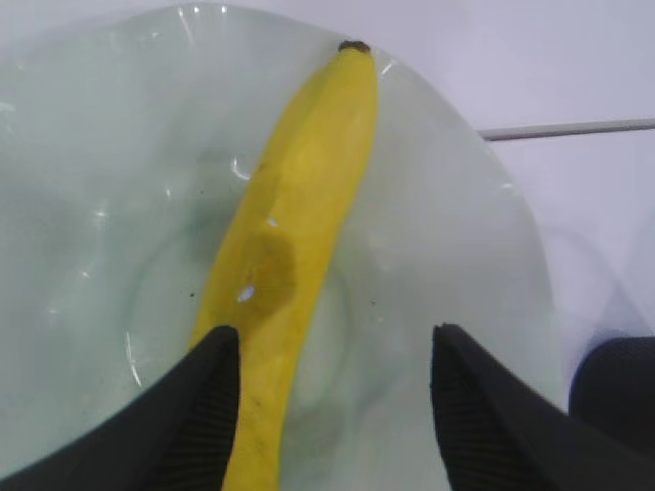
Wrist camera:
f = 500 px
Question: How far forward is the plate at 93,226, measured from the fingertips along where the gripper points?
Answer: 74 millimetres

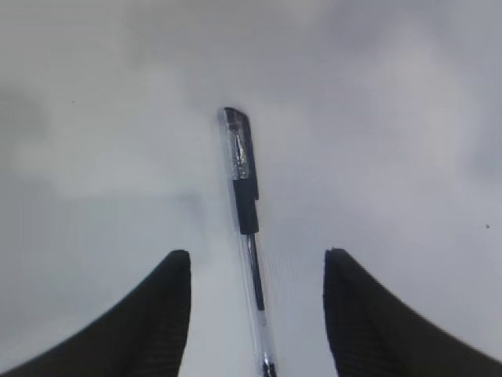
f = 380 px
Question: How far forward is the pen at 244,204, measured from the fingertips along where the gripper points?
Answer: 80 millimetres

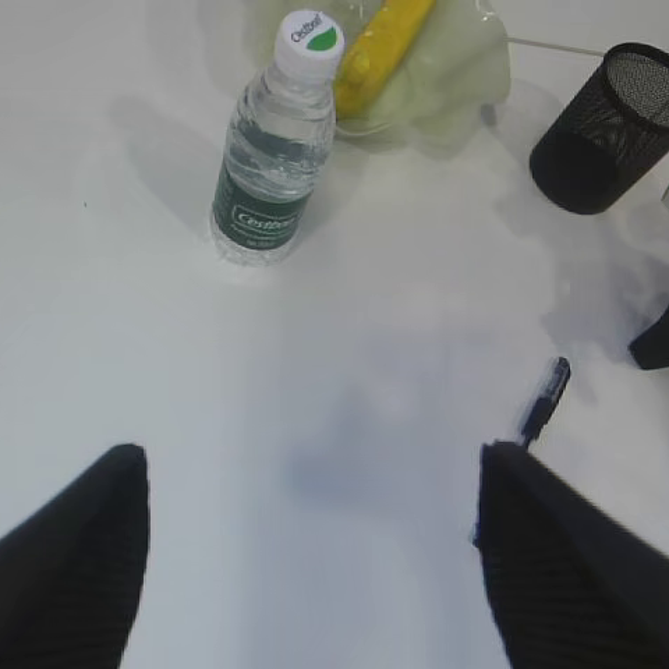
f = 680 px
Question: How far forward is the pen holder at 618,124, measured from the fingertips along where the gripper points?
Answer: 395 millimetres

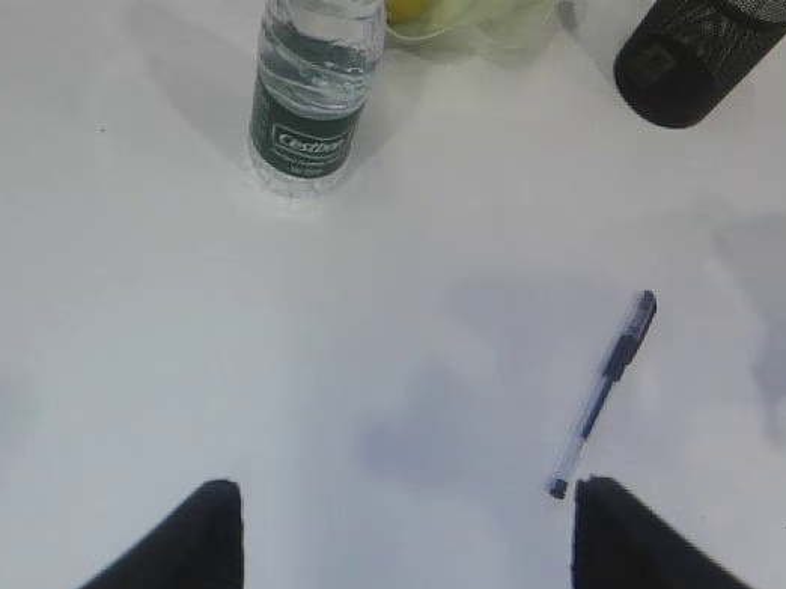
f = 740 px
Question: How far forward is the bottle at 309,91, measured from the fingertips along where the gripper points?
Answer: 269 millimetres

